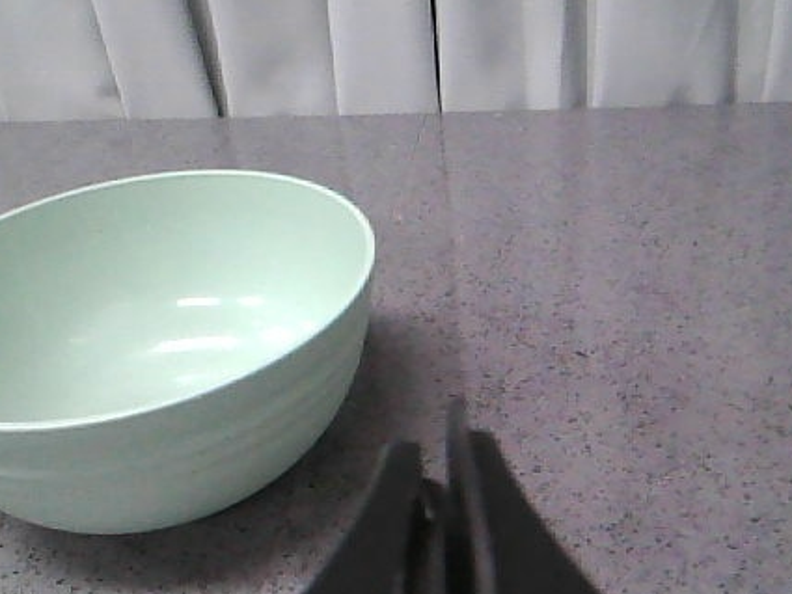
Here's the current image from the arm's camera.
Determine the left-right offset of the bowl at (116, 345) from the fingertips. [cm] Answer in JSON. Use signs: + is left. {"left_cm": 15.9}
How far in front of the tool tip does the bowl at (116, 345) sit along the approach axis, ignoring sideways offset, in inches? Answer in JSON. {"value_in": 12.4}
